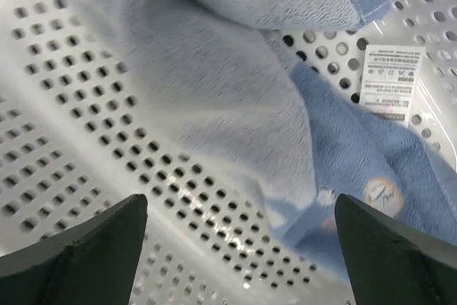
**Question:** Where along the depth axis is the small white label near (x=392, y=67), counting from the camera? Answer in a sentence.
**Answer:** That's 19.7cm.

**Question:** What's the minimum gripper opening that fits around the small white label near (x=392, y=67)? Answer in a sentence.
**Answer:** My estimate is 3.0cm.

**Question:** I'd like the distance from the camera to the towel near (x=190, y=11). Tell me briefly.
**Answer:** About 15.8cm.

